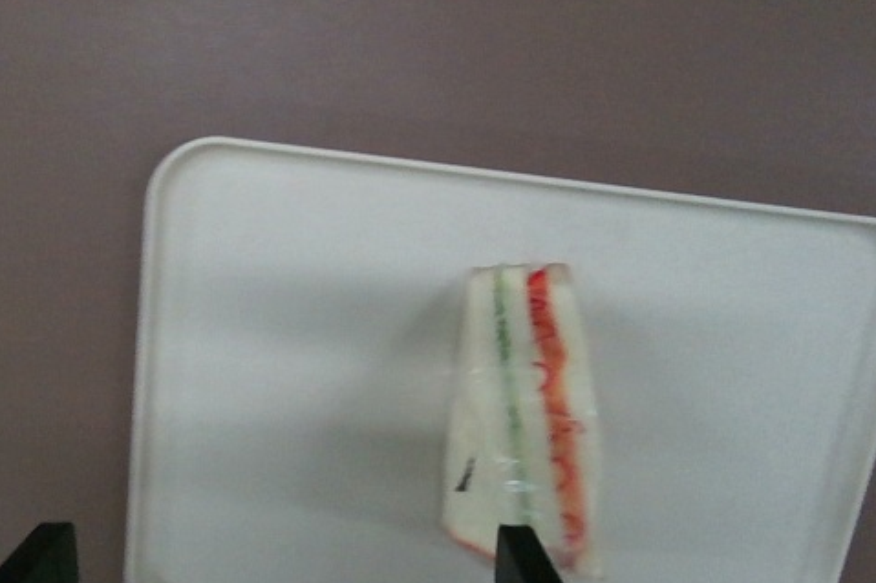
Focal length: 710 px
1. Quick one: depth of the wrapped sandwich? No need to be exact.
12 inches
